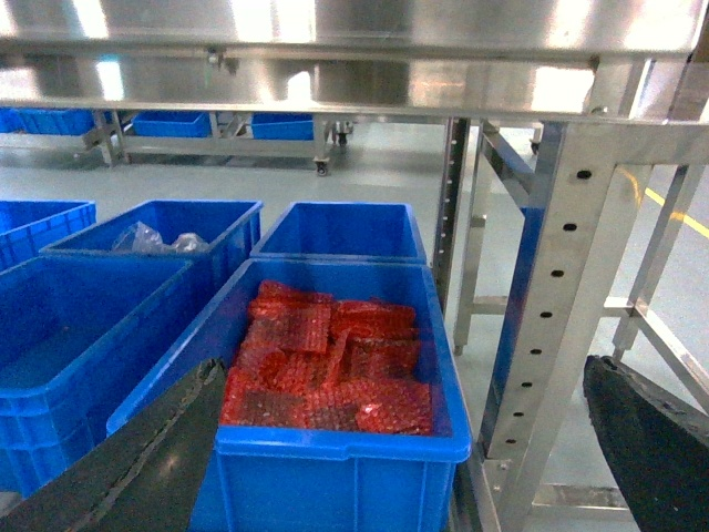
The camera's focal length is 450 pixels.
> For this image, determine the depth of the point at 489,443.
Approximately 562 mm.
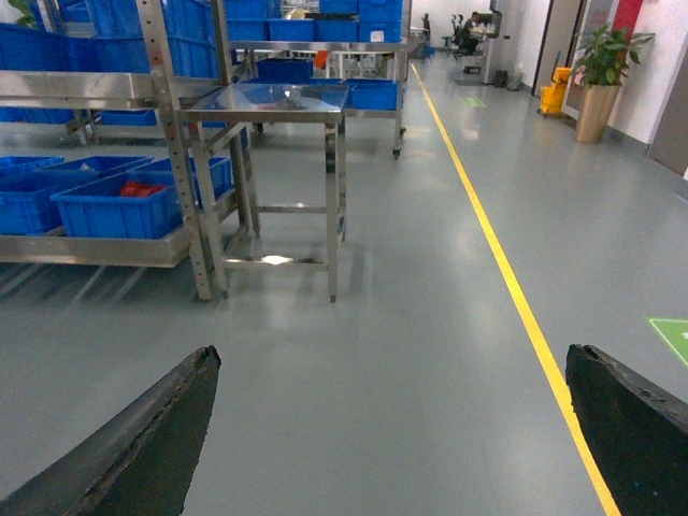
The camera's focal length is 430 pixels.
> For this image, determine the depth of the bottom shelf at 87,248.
Approximately 1547 mm.
